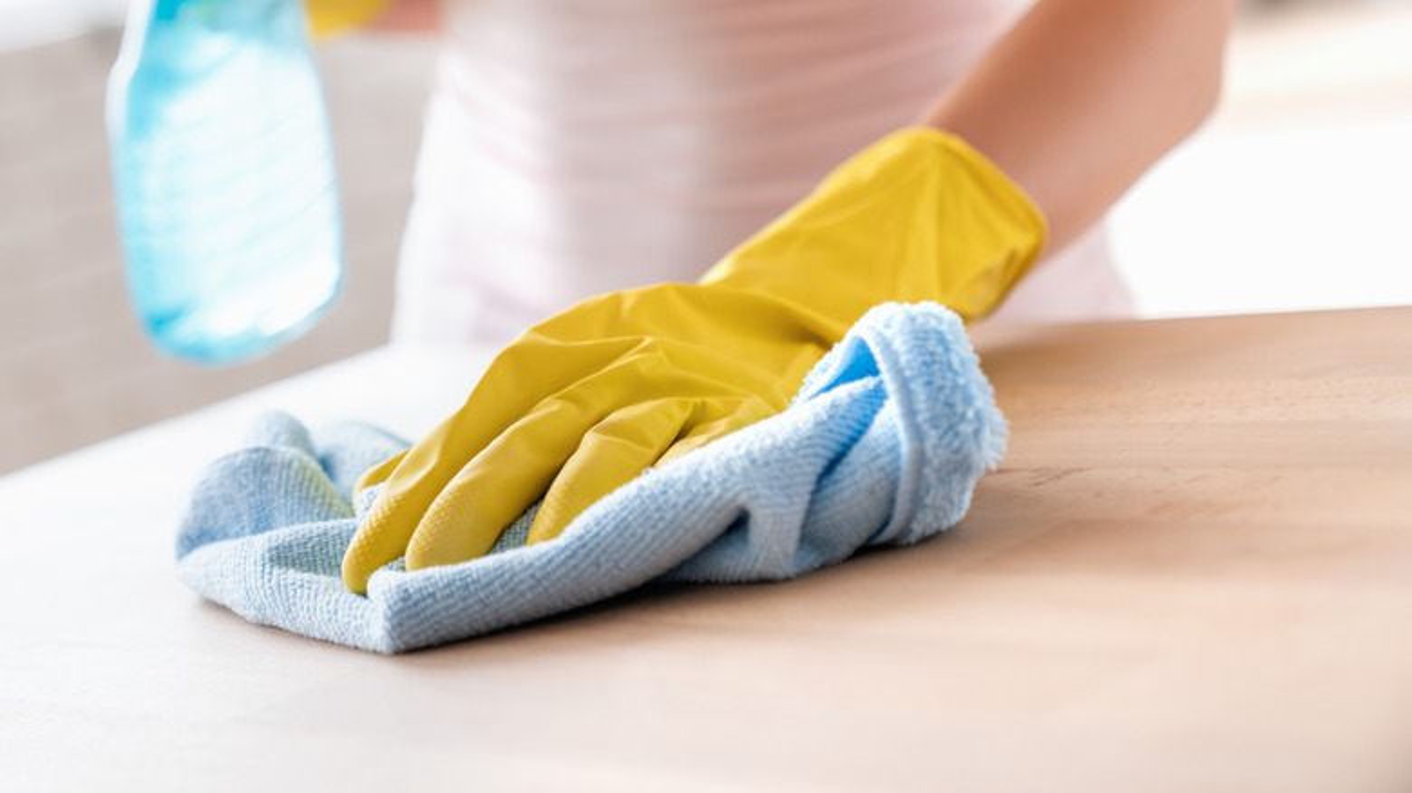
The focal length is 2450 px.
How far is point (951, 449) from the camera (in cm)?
68.2
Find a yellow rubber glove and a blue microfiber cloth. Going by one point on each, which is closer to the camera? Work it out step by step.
Yellow rubber glove: pixel (696, 352), depth: about 81.8 cm
Blue microfiber cloth: pixel (648, 529), depth: about 68.6 cm
Compare the depths: 68.6 < 81.8
Closer to the camera: blue microfiber cloth
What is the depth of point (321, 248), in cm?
111.0
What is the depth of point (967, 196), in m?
0.92
